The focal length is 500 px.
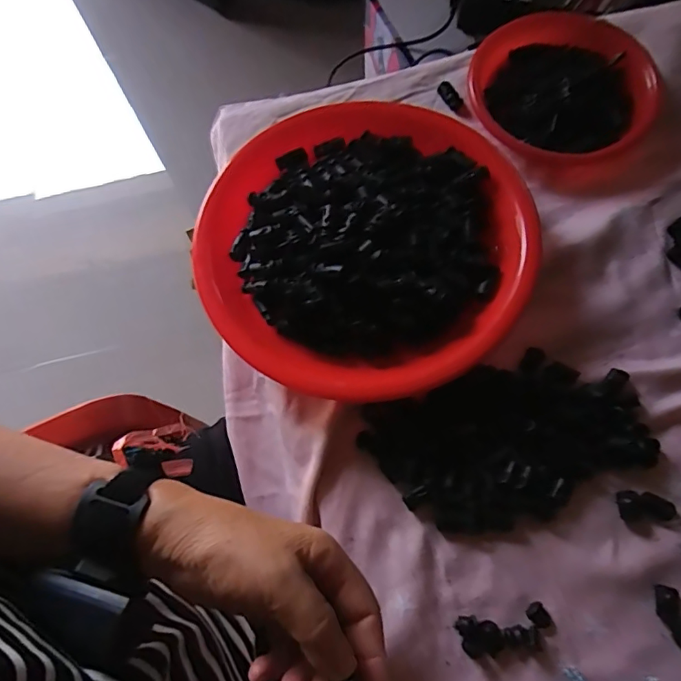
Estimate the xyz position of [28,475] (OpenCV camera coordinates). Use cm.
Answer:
(-17.7, 7.6, 28.2)

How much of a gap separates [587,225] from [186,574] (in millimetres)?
391

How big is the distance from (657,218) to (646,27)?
8.05 inches

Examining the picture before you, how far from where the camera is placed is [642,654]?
31.6 centimetres

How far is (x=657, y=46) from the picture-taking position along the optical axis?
462 millimetres

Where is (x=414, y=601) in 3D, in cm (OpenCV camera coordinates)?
(4.9, 17.3, 32.8)

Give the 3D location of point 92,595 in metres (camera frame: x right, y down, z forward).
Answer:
(-0.134, 0.138, 0.269)

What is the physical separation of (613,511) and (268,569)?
244 millimetres

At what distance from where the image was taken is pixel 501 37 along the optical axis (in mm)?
450

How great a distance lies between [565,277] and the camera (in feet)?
1.296

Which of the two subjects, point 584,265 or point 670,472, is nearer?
point 670,472

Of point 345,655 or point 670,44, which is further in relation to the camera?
point 670,44

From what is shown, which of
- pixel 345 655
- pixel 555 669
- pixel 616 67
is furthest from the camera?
pixel 616 67

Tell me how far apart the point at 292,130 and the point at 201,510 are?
12.33 inches

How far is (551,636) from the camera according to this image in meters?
0.320

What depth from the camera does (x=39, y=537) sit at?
28.5cm

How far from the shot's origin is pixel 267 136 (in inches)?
16.79

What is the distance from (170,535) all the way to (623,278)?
0.376 metres

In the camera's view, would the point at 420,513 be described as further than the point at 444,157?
No

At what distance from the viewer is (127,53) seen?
1.426 metres

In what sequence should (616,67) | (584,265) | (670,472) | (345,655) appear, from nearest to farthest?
(345,655)
(670,472)
(584,265)
(616,67)

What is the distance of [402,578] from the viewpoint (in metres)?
0.334

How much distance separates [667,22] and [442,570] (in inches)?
20.90
